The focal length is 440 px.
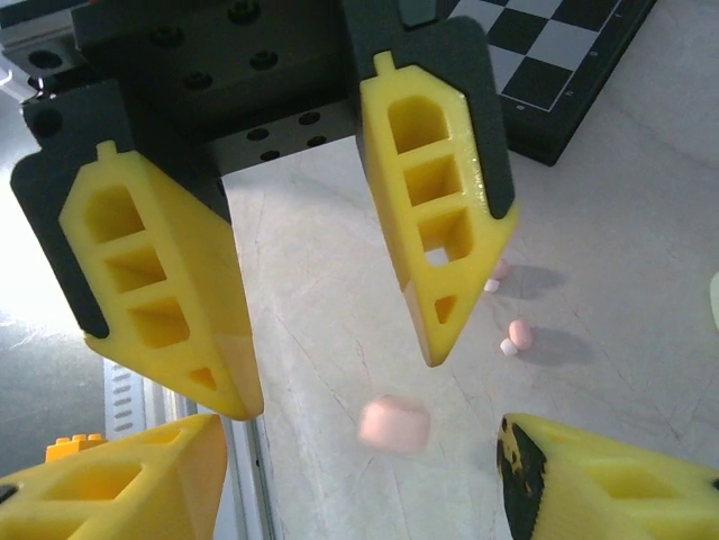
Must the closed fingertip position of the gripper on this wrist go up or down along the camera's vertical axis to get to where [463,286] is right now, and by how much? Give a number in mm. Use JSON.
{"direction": "up", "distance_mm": 32}

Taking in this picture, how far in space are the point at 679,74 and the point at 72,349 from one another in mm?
591

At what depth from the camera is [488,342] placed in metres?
0.33

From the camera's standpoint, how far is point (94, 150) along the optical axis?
0.275 ft

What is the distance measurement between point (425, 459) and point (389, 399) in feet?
0.16

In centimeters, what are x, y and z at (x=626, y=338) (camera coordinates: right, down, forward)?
(19.1, 4.7, 30.7)

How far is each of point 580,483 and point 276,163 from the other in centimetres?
40.8

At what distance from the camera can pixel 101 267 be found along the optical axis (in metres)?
0.09

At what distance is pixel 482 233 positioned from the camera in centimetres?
9.0

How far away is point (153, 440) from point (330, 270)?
0.998ft

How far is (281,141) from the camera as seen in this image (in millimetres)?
135

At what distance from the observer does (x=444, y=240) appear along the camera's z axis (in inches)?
4.00

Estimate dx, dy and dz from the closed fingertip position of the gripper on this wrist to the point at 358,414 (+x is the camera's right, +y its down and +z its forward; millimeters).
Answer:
(2, 74, 243)

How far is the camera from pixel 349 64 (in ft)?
0.31

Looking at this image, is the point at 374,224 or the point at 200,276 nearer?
the point at 200,276

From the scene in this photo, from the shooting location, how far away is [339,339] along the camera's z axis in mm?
359

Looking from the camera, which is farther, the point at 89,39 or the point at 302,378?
the point at 302,378

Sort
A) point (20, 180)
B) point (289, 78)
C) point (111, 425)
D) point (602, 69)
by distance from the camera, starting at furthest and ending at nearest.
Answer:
point (111, 425) > point (602, 69) > point (289, 78) > point (20, 180)

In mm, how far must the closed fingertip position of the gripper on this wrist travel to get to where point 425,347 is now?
24

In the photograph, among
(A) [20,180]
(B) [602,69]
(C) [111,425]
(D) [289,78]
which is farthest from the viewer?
(C) [111,425]

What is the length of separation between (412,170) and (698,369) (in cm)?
30.8

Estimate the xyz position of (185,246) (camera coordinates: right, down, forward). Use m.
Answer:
(-0.035, -0.005, 0.093)

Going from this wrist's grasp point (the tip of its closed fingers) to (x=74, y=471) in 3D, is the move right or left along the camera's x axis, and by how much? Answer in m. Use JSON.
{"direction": "left", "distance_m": 0.045}

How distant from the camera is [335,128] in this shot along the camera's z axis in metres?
0.14

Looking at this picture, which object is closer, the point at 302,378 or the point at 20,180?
the point at 20,180

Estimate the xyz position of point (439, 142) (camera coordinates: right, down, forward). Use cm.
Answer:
(1.7, -2.5, 8.7)

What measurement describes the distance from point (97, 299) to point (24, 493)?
0.04m
